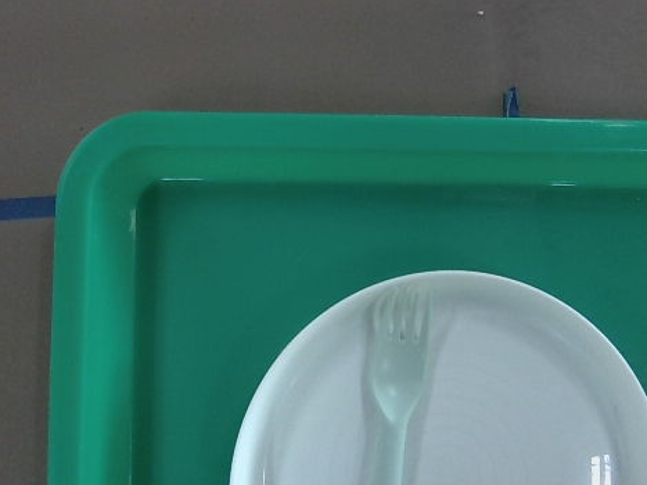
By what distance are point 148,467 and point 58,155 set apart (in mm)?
131

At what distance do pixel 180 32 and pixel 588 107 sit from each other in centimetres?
17.6

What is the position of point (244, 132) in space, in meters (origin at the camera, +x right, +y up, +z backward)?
(-0.029, 0.040, -0.237)

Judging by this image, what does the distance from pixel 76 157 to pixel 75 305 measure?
0.176 ft

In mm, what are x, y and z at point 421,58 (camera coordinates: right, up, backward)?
(42, 78, -271)

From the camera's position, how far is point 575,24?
273 mm

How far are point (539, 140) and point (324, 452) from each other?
0.474 ft

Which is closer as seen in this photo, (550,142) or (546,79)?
(550,142)

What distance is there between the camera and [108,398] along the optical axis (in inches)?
9.73

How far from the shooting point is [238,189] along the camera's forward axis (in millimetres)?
262

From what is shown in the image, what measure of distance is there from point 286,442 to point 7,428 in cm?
11.1

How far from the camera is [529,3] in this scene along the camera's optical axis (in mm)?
273

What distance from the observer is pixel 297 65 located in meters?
0.27

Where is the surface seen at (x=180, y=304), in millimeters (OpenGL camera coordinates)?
(-57, -25, -260)

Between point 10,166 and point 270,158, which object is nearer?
point 270,158

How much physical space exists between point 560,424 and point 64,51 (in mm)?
251

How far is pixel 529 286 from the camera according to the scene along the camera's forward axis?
0.26m

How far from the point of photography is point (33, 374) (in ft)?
0.85

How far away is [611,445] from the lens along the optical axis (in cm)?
24.9

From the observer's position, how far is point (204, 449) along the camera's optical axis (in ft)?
0.84

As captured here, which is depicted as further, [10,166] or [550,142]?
[10,166]
